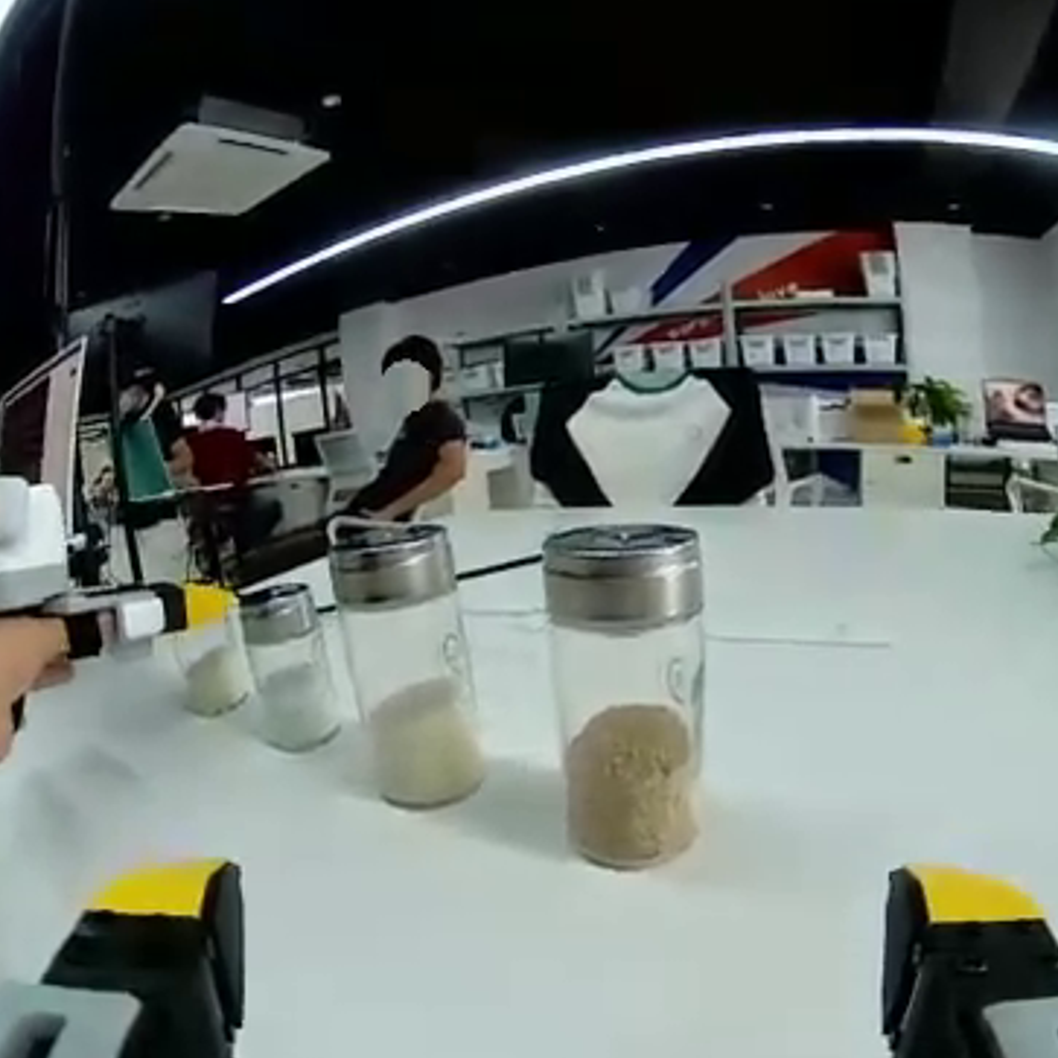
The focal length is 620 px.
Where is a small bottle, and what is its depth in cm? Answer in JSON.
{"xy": [619, 578], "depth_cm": 19.1}
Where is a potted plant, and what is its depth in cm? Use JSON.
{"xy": [937, 403], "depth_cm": 251.3}
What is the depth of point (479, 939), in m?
0.190
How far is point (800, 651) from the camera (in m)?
0.407
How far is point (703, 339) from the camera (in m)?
4.730
